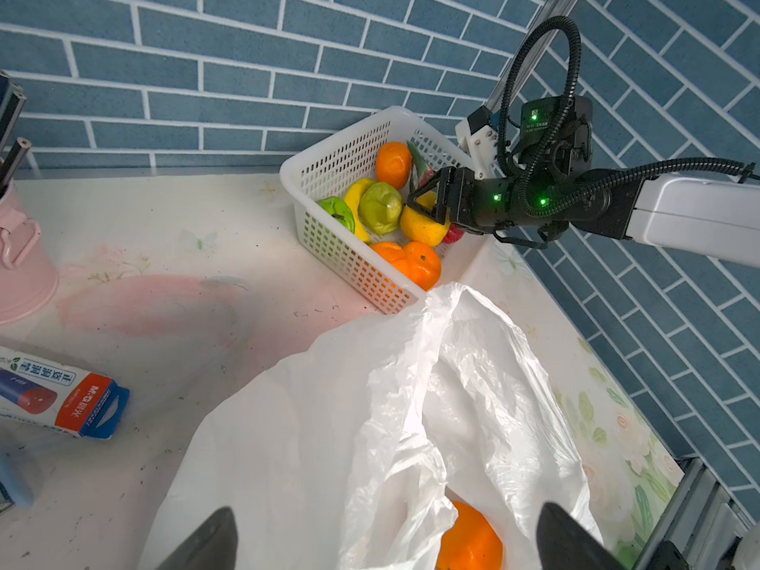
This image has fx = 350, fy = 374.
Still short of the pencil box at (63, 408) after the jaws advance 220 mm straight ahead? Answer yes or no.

no

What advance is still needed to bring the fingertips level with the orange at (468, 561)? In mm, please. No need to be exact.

127

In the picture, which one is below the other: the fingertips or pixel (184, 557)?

pixel (184, 557)

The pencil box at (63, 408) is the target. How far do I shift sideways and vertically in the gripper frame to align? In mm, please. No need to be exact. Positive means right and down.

(-274, 112)

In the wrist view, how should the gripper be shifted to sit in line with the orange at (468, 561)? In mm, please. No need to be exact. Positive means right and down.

(75, 247)

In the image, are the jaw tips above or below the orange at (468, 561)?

above

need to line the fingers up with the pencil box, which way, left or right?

left

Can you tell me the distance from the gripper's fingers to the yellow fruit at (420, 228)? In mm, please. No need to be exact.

437

